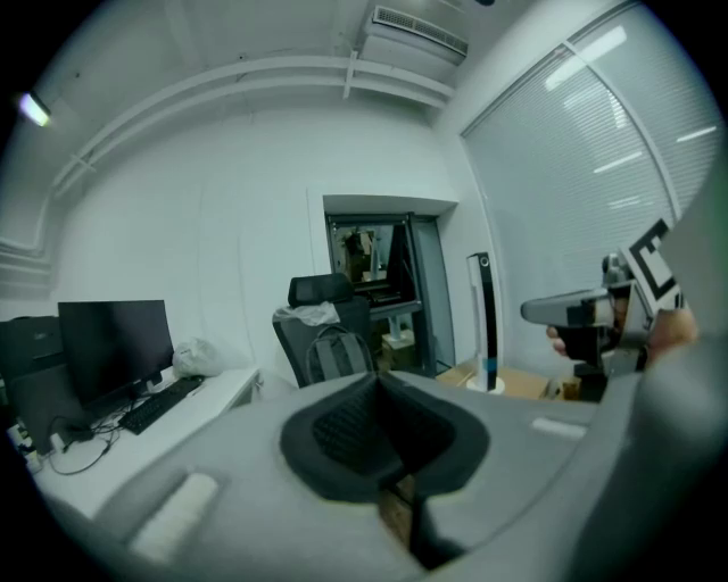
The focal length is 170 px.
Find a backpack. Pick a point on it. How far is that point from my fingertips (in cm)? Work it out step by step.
Where the fingertips would meet: at (380, 367), depth ≈ 11.0 cm
Backpack: at (337, 352), depth ≈ 70.7 cm
Forward = object depth - fingertip depth = 70.7 - 11.0 = 59.7 cm
Right of the fingertips ≈ -14.4 cm
Down from the fingertips ≈ 22.3 cm
Distance = √(forward² + right² + down²) = √(59.7² + (-14.4)² + 22.3²) = 65.3 cm
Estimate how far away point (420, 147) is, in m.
1.265
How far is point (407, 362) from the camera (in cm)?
192.3
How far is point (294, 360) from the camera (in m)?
0.725
